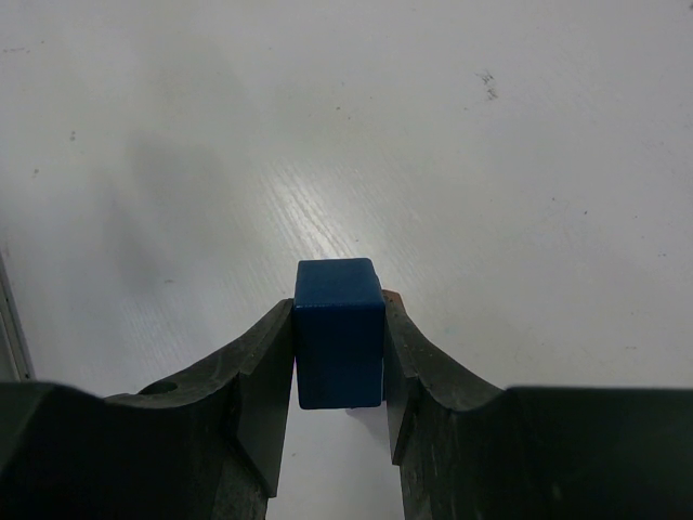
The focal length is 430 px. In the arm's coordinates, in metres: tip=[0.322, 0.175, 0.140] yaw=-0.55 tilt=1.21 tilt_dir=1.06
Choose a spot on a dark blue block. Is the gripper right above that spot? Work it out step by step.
Dark blue block: pixel (338, 300)
Spot straight below the gripper: (339, 311)
Gap right in the picture ≈ 0.001 m
Gap up in the picture ≈ 0.000 m
Picture right, in the arm's axes = (cos(yaw), sin(yaw)) = (cos(-0.55), sin(-0.55)) = (0.853, -0.523)
Picture up, in the arm's axes = (-sin(yaw), cos(yaw)) = (0.523, 0.853)
Move = gap right · picture right + gap up · picture up = 0.001 · (0.853, -0.523) + 0.000 · (0.523, 0.853) = (0.001, -0.001) m
Target = tip + move = (0.322, 0.175) + (0.001, -0.001) = (0.323, 0.174) m
Distance to move = √(0.001² + (-0.001)²) = 0.001 m
Lined up (within 0.02 m)? 0.001 < 0.02, so yes
